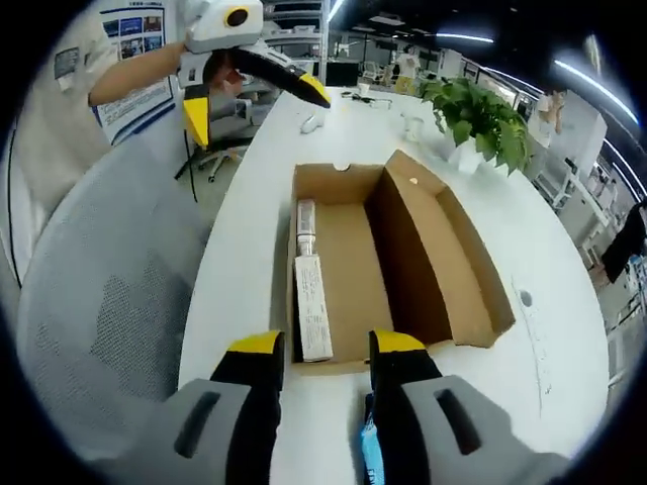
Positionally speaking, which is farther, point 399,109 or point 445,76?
point 445,76

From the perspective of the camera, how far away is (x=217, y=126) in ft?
5.091

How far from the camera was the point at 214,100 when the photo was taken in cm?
148.2

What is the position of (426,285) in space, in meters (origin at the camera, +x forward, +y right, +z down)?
(0.217, 0.115, 0.052)

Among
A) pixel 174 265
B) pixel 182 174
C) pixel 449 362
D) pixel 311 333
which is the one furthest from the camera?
pixel 182 174

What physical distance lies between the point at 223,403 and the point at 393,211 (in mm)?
308

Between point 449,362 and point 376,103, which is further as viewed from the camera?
point 376,103

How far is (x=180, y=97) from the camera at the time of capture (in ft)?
4.541

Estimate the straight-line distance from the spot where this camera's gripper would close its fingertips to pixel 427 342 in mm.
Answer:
133

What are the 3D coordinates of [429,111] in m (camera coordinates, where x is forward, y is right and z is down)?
(1.058, 0.668, -0.813)

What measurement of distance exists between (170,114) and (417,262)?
223.9cm

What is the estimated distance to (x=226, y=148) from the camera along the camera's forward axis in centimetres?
189.6

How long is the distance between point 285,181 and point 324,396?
0.407 metres

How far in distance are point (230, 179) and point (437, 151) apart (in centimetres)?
167.1

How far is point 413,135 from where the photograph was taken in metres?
0.634

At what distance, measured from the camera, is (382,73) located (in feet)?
15.167

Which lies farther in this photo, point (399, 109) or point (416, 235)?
point (399, 109)

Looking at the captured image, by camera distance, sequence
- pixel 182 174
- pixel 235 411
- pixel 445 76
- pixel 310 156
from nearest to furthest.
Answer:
pixel 235 411, pixel 310 156, pixel 182 174, pixel 445 76

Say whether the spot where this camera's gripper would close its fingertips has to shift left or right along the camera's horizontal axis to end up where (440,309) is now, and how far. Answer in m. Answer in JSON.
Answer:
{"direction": "right", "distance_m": 0.108}

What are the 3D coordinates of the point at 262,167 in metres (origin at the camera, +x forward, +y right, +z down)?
(0.487, -0.152, -0.177)

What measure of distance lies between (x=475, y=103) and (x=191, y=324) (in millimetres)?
712

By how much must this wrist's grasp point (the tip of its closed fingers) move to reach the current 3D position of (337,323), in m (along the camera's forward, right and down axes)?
(0.126, 0.005, 0.052)

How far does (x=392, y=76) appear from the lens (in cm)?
464.8

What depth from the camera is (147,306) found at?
0.208 meters

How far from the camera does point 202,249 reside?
0.335 meters

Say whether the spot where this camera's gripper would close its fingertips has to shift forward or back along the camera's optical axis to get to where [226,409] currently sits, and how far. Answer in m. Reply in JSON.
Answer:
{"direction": "back", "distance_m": 0.083}

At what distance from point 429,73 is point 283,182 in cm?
655.4
